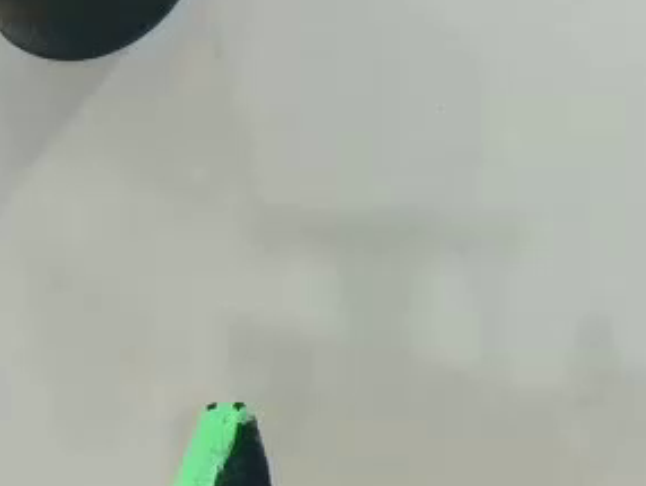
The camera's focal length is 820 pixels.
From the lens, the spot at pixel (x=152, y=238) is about 254mm away.
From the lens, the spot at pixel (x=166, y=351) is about 252mm away.
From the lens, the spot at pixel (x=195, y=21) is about 256mm away.
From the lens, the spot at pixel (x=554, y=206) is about 248mm away.
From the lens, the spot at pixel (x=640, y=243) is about 246mm away.
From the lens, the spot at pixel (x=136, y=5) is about 238mm away.
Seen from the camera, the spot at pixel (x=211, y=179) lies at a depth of 254mm.
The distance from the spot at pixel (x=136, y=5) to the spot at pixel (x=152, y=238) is 71mm.
